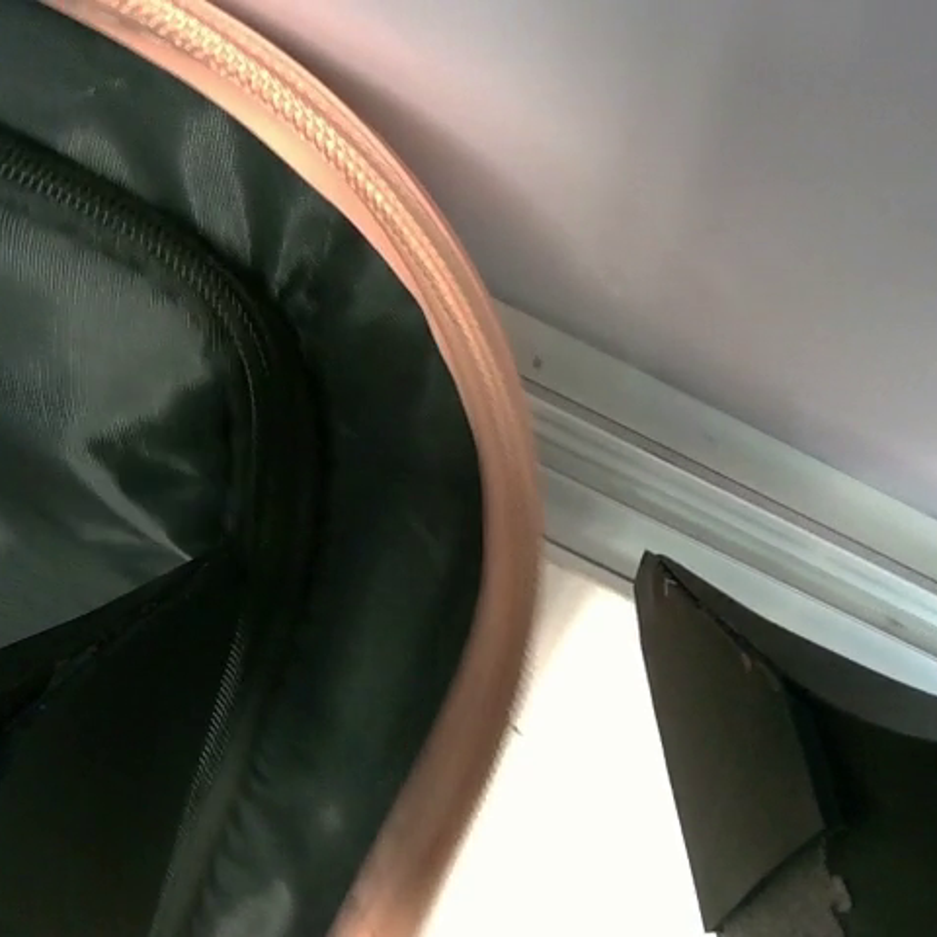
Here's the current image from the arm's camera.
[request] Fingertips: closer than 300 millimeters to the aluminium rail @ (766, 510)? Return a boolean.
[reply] true
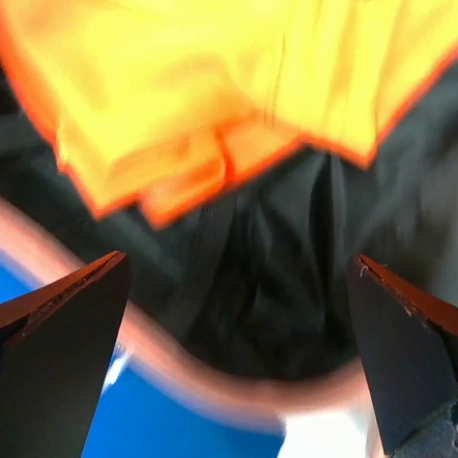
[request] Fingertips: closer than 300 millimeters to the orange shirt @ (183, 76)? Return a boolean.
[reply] true
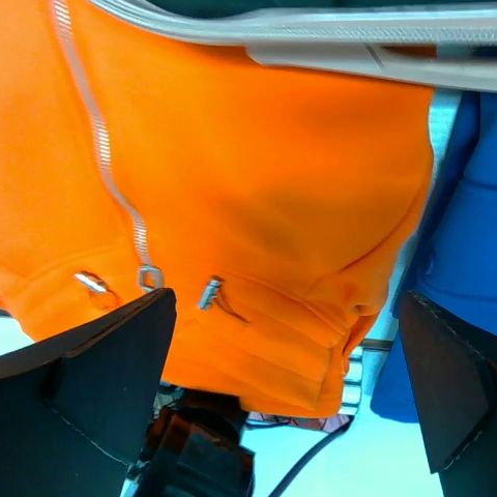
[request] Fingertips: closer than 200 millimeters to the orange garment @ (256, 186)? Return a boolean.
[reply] true
